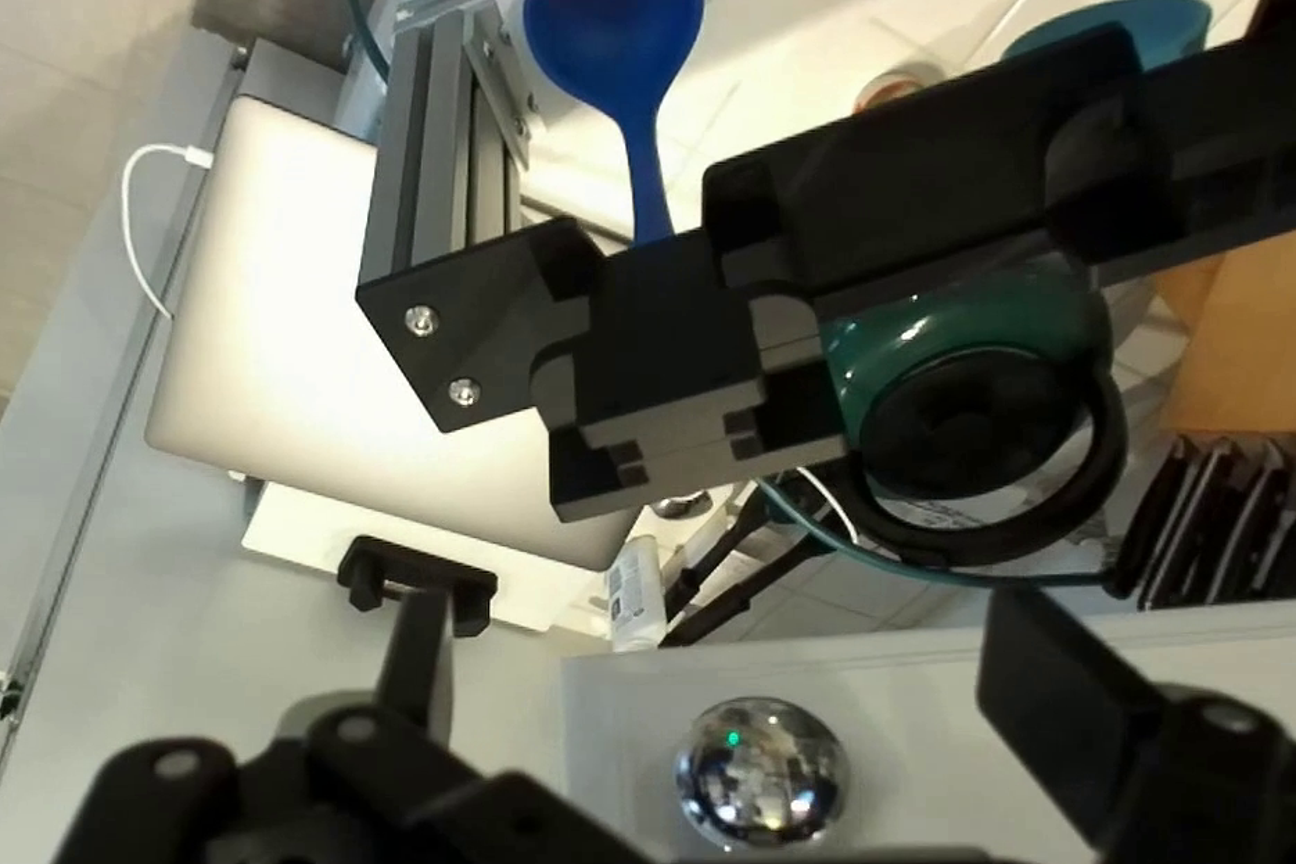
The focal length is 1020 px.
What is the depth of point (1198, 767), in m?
0.103
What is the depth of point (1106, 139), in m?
0.322
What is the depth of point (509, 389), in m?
0.413
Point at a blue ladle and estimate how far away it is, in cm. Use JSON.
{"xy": [610, 43], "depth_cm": 49.0}
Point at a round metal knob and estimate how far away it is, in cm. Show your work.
Pixel: (764, 757)
Edge pixels: (675, 773), (848, 773)
Size in pixels = 848 - 675 = 173 px
Physical size ≈ 3.2 cm
Depth = focal length * physical size / size in pixels = 1020 * 3.2 / 173 = 18.9 cm
